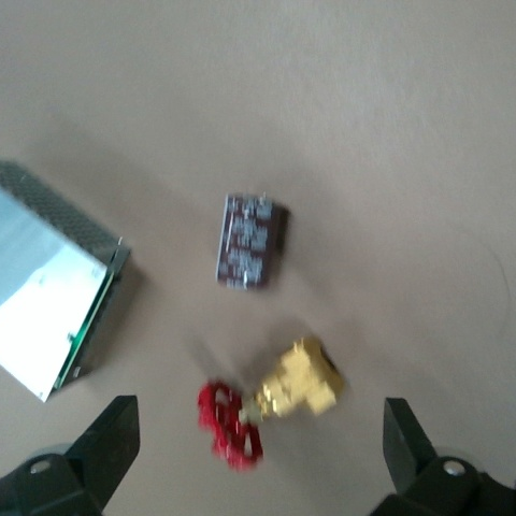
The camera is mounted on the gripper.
### To bring the metal box at (20,296) to the middle of the view, should the image content be dragged right or left?
Right

### If you had to point to where the metal box at (20,296) is, would you point left or right of centre?
Left

